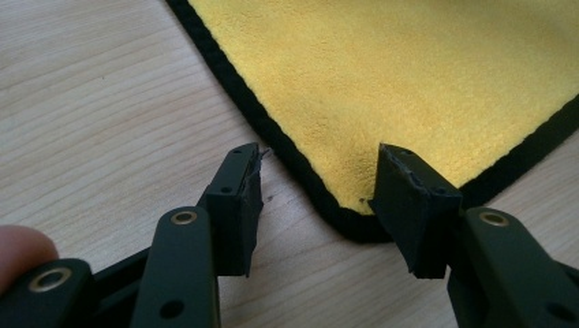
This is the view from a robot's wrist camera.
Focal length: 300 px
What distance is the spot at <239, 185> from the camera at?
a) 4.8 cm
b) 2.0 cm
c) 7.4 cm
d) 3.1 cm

c)

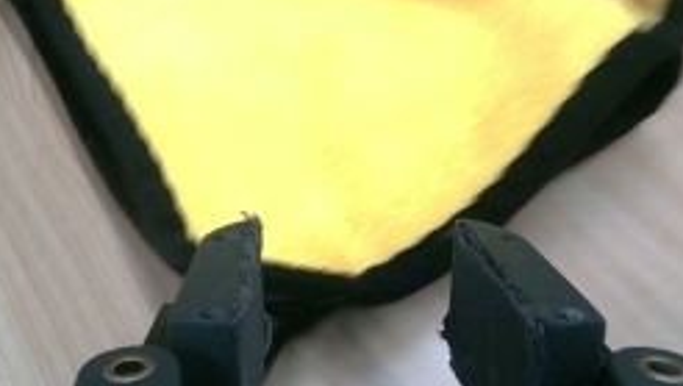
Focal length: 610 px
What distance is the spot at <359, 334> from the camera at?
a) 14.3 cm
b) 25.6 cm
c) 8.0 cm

a)

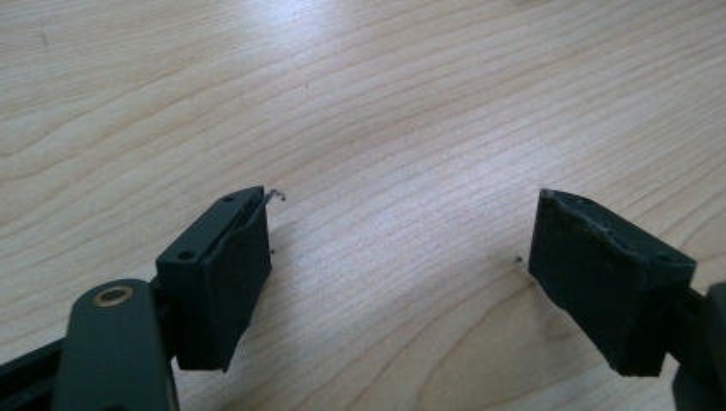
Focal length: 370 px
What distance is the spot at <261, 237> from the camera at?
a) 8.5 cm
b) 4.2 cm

a)

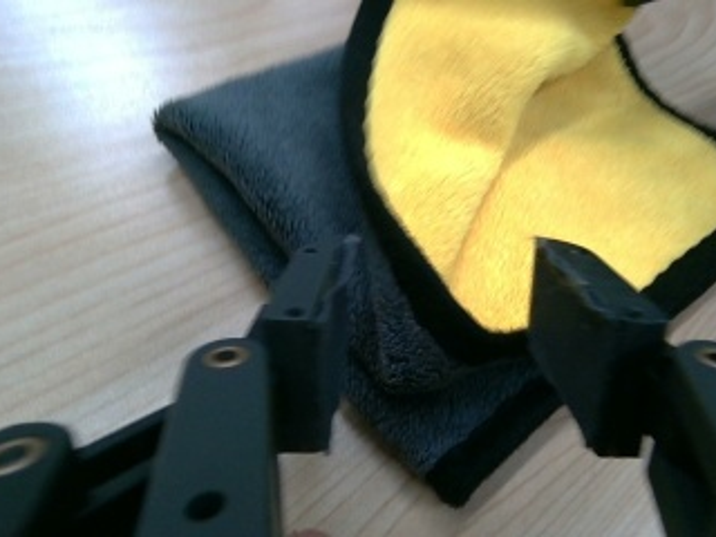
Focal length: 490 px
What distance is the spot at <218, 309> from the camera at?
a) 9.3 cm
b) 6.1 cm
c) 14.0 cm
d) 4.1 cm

c)

